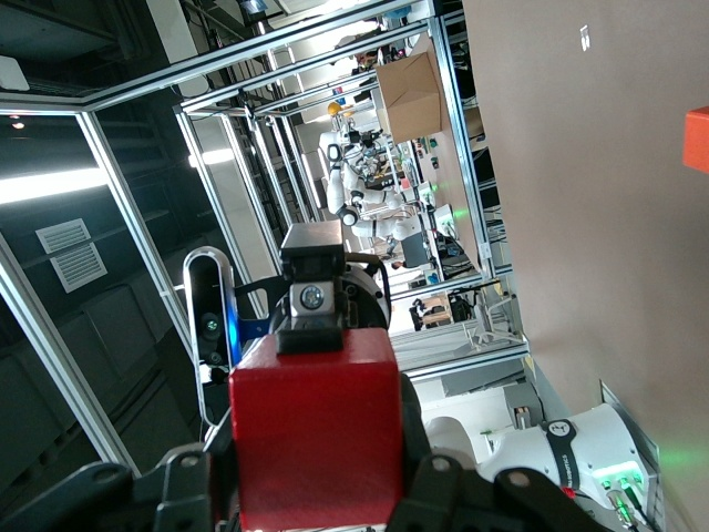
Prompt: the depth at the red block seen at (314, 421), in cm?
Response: 12.7 centimetres or so.

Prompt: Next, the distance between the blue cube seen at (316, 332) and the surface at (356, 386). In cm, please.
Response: I don't see the blue cube anywhere in the frame.

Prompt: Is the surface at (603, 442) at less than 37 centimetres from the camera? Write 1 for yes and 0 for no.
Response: 0

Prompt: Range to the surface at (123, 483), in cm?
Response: It's 10.8 centimetres away.

